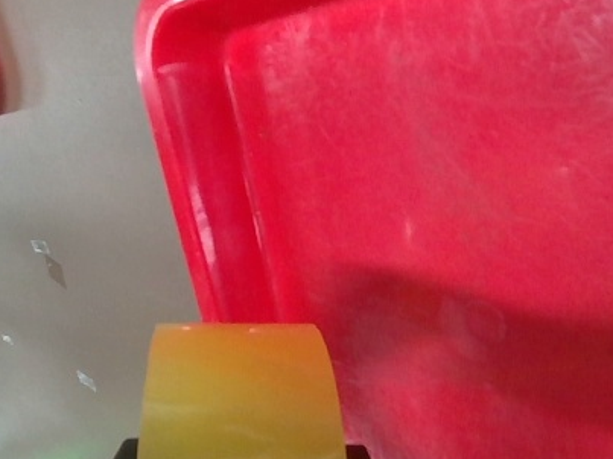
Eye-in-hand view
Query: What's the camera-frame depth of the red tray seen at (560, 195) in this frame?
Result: 172 millimetres.
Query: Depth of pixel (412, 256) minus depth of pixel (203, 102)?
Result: -35 millimetres.
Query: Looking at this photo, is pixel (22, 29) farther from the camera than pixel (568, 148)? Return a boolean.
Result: True
